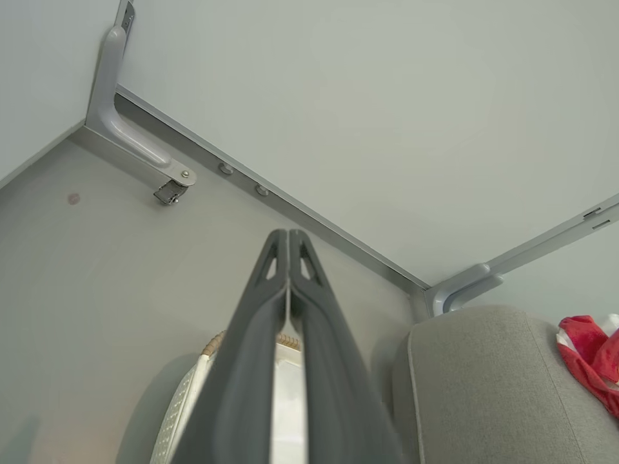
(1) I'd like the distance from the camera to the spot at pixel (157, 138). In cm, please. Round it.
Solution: Around 68 cm
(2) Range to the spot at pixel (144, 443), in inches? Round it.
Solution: Around 15 in
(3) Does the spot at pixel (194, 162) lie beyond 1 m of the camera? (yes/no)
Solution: No
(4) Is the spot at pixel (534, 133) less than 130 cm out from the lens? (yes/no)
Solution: Yes
